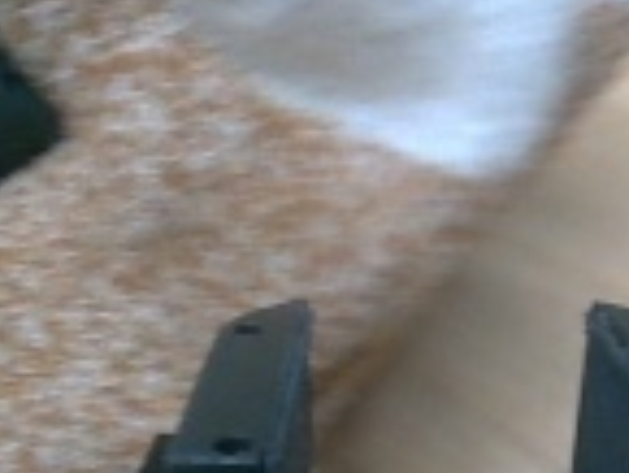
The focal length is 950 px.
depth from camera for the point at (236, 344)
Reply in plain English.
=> The camera sees the point at (236, 344) at a depth of 9.8 cm.
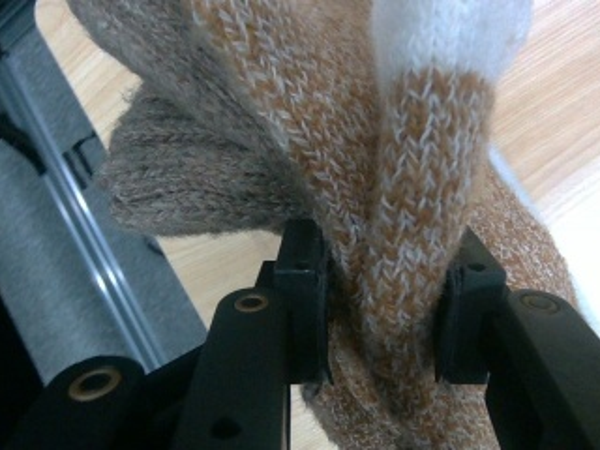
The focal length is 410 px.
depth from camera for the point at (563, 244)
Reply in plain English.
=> The camera sees the point at (563, 244) at a depth of 25.6 cm.
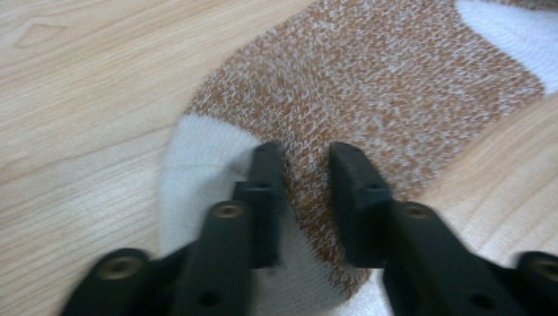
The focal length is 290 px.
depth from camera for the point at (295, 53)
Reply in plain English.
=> The camera sees the point at (295, 53) at a depth of 11.1 cm.
